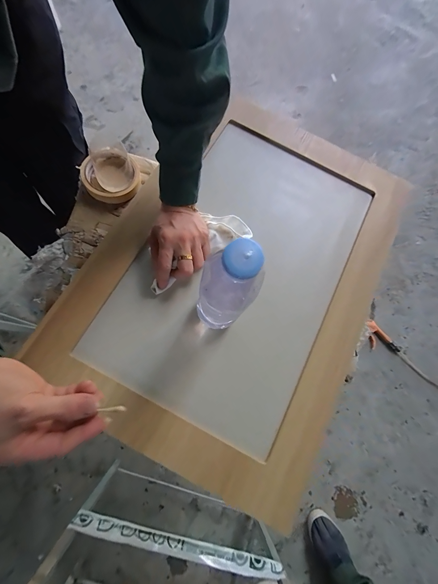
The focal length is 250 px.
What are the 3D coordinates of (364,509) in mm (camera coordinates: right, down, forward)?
(512, 768, 894)

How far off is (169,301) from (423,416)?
1147mm

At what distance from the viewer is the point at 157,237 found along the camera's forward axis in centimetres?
35.9

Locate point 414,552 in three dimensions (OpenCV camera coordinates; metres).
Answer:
(0.674, 0.899, 0.873)

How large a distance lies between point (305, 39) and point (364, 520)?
2.40 m

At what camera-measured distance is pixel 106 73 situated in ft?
4.11

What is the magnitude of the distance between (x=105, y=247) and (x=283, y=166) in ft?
1.15

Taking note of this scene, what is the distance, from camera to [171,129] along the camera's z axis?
0.977ft

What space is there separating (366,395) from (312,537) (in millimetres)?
509

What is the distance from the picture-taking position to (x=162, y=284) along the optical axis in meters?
0.38

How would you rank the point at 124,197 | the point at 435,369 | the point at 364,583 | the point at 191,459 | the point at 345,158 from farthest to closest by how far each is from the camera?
the point at 435,369 → the point at 364,583 → the point at 345,158 → the point at 124,197 → the point at 191,459

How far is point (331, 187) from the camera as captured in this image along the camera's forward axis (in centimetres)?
45.6

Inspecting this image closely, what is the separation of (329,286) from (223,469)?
309 millimetres

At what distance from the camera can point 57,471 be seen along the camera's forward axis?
81.9 centimetres

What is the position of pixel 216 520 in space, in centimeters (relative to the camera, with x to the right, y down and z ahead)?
(-1.0, 76.0, 84.4)

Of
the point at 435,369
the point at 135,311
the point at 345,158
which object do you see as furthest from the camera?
the point at 435,369

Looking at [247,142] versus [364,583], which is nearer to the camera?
[247,142]

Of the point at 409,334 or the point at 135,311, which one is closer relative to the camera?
the point at 135,311

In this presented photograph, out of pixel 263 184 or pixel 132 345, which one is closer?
pixel 132 345

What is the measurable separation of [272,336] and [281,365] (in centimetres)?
4.6

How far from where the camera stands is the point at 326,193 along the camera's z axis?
453mm

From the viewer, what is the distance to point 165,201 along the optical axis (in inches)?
14.48

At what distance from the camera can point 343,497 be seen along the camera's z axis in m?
0.90
